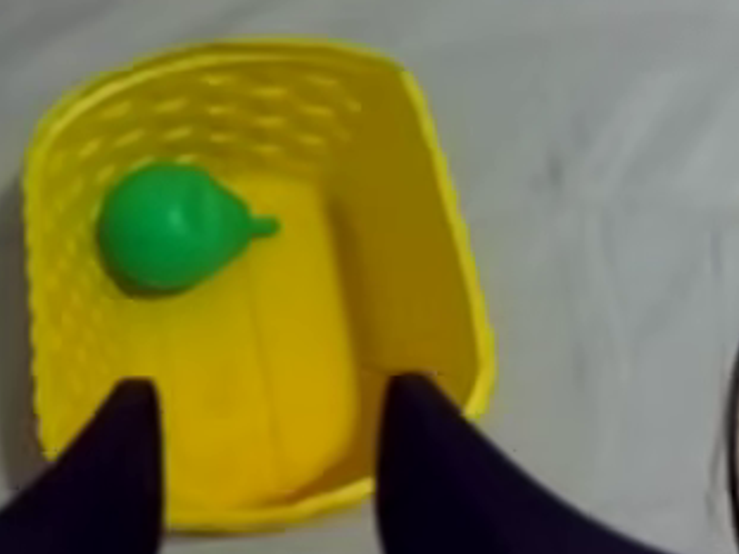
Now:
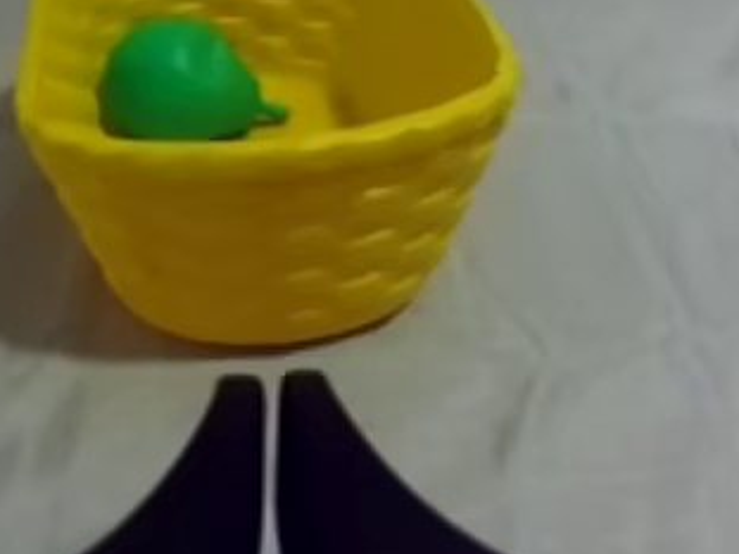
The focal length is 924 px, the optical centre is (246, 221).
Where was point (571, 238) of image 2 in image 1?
[538, 389]
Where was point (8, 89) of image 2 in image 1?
[12, 185]
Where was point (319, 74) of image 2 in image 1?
[313, 179]
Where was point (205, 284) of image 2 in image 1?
[217, 526]
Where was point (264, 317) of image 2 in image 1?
[266, 526]
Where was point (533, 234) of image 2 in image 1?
[504, 385]
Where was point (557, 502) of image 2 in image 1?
out of view
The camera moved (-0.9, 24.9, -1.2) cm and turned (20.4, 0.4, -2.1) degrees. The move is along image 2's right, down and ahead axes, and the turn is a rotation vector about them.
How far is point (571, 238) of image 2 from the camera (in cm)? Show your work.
Match in image 1: (538, 389)
Lens distortion: too large to triangulate
Estimated depth ≈ 42.7 cm
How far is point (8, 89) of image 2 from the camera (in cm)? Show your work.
Match in image 1: (12, 185)
Lens distortion: too large to triangulate
Estimated depth ≈ 54.4 cm
